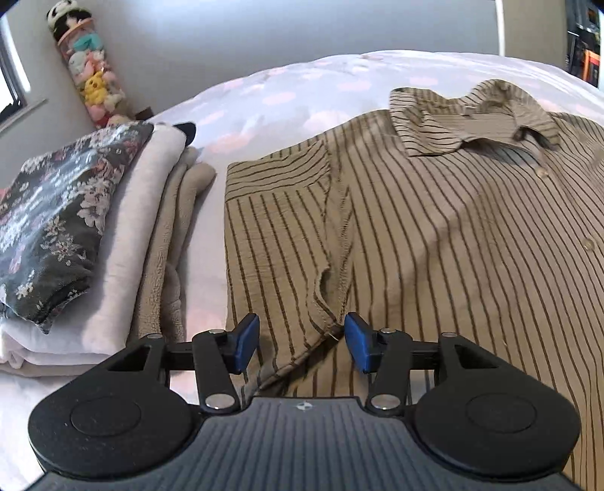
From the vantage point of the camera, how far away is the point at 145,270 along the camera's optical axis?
0.182 m

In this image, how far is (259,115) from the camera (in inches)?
17.39

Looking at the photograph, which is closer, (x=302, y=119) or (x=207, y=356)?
(x=207, y=356)

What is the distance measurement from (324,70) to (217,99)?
0.913ft

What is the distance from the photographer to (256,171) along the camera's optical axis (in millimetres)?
290

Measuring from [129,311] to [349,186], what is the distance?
0.208m

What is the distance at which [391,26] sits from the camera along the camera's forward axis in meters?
1.046

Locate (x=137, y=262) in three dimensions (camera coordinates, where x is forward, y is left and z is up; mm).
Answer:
(175, 117, -5)

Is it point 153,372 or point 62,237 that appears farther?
point 62,237

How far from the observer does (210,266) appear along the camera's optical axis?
22.9 centimetres

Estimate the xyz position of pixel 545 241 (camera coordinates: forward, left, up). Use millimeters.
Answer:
(164, -195, 11)

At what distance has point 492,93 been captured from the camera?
31.9 centimetres

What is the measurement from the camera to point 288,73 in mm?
634

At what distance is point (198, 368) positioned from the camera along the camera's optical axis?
2.94 inches

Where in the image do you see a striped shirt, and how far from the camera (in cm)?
(434,234), 19.2 cm

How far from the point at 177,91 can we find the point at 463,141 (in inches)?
63.77

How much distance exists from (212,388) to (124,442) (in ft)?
0.096

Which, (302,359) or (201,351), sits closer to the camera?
(201,351)
